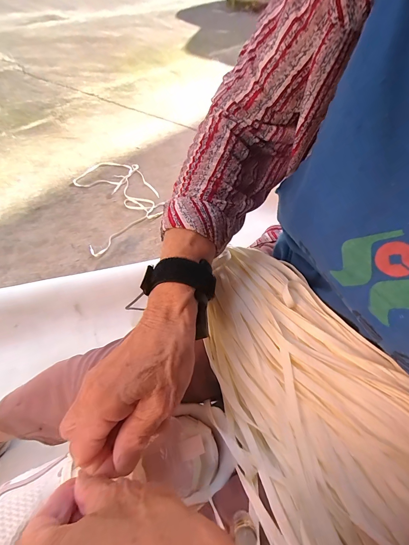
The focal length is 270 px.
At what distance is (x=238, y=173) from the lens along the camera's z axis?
24.8 centimetres

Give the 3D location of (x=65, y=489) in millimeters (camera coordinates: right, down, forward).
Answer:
(-92, 143, 177)

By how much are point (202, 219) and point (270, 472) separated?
0.728 feet

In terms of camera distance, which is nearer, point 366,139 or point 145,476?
point 366,139

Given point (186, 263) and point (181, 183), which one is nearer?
point (186, 263)

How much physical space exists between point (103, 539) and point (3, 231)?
1.13 meters

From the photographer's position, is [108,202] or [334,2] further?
[108,202]

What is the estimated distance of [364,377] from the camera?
22.7cm

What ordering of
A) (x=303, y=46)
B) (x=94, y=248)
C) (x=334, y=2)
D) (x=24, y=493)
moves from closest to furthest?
1. (x=334, y=2)
2. (x=303, y=46)
3. (x=24, y=493)
4. (x=94, y=248)

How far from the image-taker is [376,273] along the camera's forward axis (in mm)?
199

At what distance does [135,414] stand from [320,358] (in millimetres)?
167

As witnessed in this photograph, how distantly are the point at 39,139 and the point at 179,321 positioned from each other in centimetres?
179.3

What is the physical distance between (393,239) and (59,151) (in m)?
1.61

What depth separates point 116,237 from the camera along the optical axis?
92.9cm

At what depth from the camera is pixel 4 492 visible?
0.706 feet

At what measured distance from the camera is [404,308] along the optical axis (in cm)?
18.7

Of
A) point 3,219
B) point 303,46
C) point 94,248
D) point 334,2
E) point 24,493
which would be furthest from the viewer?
point 3,219

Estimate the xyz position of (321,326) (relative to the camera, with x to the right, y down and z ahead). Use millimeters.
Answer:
(114, 52, 261)

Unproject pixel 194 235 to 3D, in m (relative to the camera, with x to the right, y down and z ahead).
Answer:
(-0.008, -0.030, 0.218)

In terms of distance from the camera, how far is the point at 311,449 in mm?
220

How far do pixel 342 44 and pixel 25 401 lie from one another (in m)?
0.50

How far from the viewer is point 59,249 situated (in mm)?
906

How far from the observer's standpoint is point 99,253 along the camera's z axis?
2.891 feet
